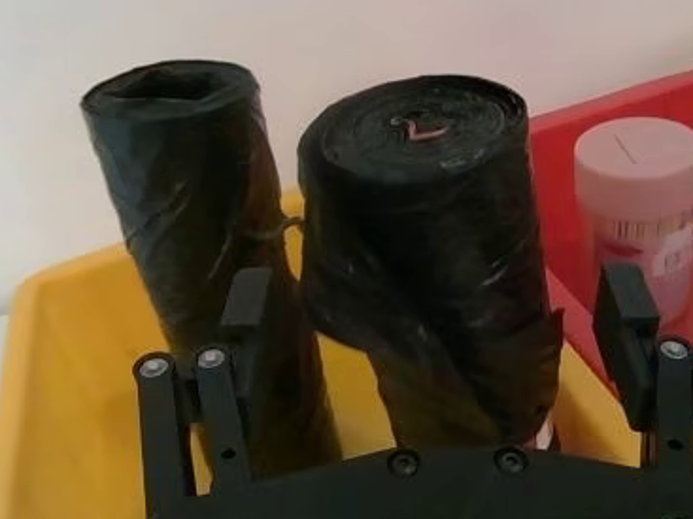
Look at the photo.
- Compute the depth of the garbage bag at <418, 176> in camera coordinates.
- Maybe 0.136 m.
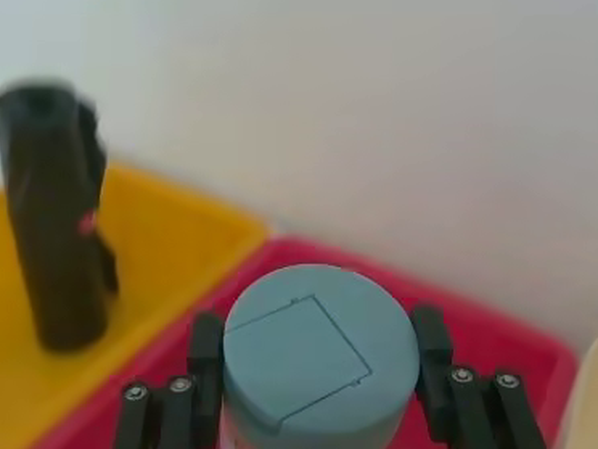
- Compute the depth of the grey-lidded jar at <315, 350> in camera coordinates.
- Maybe 0.157 m.
